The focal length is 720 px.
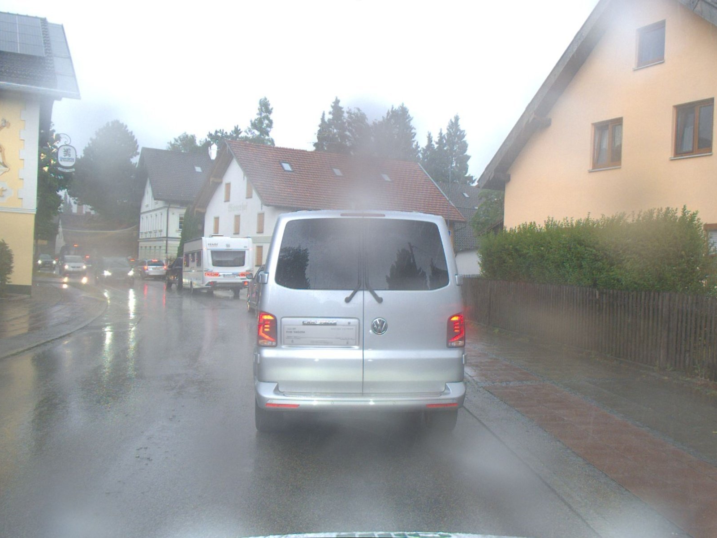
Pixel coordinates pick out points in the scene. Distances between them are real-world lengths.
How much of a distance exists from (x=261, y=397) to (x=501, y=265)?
1127 centimetres

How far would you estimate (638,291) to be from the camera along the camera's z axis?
1064cm

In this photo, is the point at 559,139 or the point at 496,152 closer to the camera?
the point at 559,139

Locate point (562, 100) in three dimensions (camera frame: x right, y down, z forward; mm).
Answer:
(5701, -4498, 20247)

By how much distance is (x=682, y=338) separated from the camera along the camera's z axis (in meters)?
9.63

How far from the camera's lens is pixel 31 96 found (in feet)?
81.7

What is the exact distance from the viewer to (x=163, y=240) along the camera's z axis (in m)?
68.5

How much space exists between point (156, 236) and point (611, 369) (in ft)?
218

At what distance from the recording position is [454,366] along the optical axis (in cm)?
590

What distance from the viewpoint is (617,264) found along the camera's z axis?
1147cm

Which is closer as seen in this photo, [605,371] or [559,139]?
[605,371]

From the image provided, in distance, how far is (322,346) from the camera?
5.84m

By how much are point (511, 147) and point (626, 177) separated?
4.05 meters

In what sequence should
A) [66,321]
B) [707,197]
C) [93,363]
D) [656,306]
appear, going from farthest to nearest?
1. [66,321]
2. [707,197]
3. [93,363]
4. [656,306]

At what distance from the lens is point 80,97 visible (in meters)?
24.7

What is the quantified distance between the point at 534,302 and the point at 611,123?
6893 millimetres

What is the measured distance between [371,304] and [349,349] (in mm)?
401

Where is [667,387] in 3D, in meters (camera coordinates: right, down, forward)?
(4.05, 1.47, 9.52)

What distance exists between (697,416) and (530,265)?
7.88 m

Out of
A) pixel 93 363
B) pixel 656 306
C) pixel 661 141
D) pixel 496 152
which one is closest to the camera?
pixel 656 306

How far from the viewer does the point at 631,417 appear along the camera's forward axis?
7.13 m

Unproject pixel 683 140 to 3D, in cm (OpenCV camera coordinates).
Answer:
(753, -283, 1677)

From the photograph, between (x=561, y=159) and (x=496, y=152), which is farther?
(x=496, y=152)
